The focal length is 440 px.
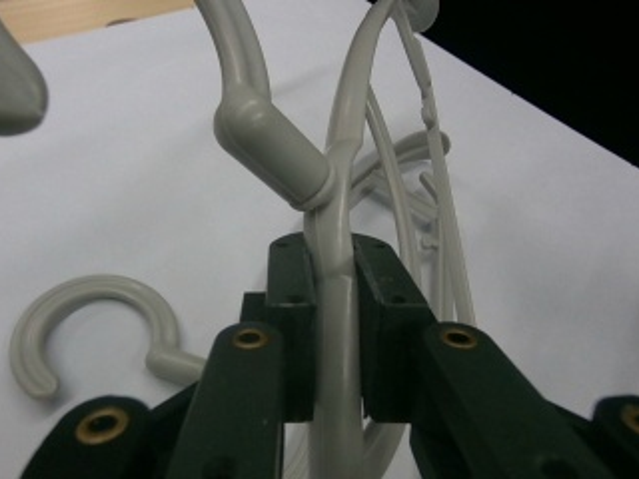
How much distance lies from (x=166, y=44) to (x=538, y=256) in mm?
316

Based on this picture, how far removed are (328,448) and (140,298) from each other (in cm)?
15.1

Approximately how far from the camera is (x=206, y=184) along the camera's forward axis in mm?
255

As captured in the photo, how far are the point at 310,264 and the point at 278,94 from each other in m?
0.277

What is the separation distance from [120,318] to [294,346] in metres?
0.148

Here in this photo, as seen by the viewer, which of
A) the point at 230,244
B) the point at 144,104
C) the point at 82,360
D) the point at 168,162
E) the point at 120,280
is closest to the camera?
the point at 82,360

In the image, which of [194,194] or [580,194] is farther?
[580,194]

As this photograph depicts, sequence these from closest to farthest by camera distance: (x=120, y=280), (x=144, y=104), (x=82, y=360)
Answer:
1. (x=82, y=360)
2. (x=120, y=280)
3. (x=144, y=104)

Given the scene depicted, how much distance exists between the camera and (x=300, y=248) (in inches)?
3.47

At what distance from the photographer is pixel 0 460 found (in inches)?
5.77

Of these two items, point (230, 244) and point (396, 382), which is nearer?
point (396, 382)

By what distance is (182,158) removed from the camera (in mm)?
262

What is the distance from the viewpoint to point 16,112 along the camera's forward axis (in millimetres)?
75

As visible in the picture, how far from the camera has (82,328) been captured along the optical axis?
0.183 m

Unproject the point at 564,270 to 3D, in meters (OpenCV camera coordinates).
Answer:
(0.166, 0.021, 0.304)

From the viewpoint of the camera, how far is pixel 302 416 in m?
0.074

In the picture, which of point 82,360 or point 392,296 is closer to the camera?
point 392,296

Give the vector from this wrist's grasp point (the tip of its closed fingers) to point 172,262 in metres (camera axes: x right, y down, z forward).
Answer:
(-0.077, 0.004, 0.103)

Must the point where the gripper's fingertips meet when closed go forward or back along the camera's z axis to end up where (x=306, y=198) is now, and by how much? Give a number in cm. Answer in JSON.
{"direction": "back", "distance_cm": 3.3}

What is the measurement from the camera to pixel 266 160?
75 mm

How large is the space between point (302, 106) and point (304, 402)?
0.947ft

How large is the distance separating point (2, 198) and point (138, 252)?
7.4 cm

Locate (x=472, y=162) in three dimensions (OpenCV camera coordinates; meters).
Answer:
(0.120, -0.061, 0.352)

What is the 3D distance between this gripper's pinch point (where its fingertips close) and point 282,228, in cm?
14.2

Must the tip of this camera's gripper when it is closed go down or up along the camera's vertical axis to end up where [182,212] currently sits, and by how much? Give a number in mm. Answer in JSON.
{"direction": "up", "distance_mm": 23}

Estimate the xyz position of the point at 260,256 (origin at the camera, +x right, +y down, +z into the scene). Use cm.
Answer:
(-3.3, 0.9, 23.6)

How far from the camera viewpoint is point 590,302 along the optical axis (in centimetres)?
29.3
